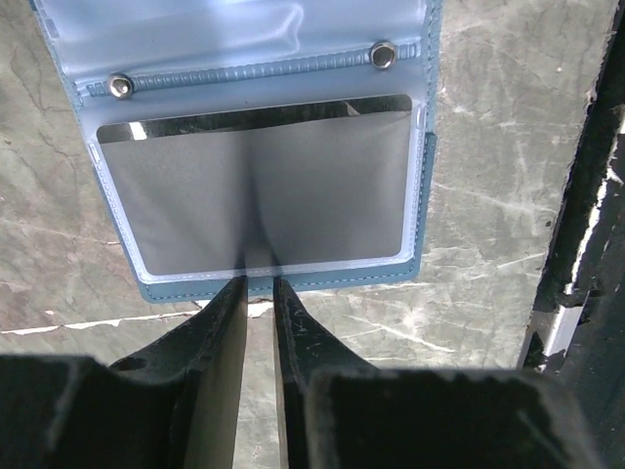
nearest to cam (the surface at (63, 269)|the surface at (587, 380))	surface at (63, 269)
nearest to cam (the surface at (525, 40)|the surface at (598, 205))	surface at (525, 40)
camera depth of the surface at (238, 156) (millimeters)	117
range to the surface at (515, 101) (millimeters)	131
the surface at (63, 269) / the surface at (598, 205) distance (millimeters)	192
